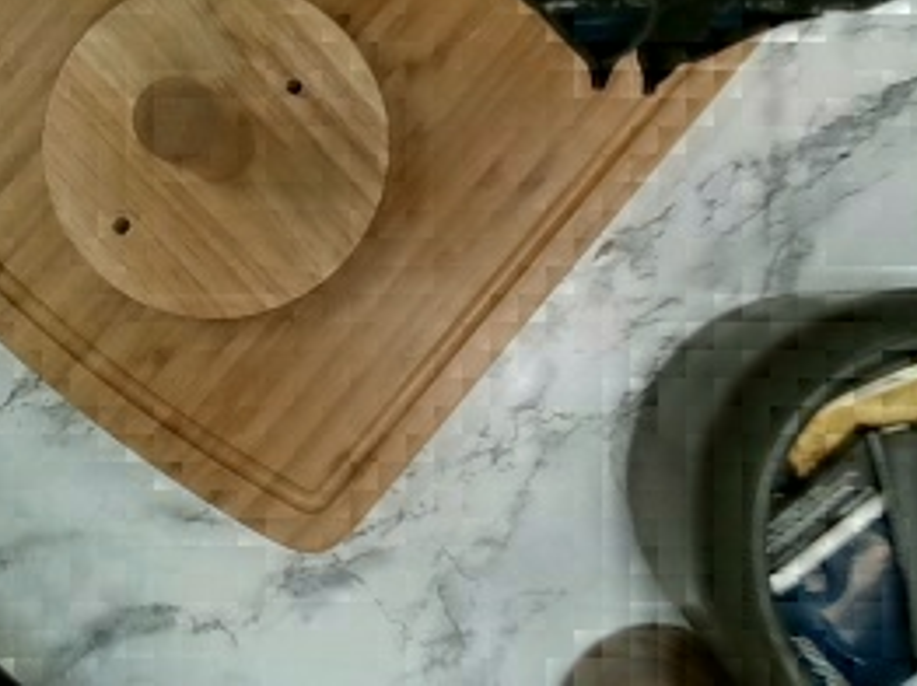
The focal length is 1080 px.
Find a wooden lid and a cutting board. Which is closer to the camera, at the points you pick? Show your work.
Wooden lid: pixel (215, 131), depth ≈ 38.4 cm
Cutting board: pixel (281, 400), depth ≈ 46.2 cm
Compare the depths: 38.4 < 46.2
Answer: wooden lid
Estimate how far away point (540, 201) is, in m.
0.468
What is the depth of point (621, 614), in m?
0.475
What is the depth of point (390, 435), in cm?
46.1
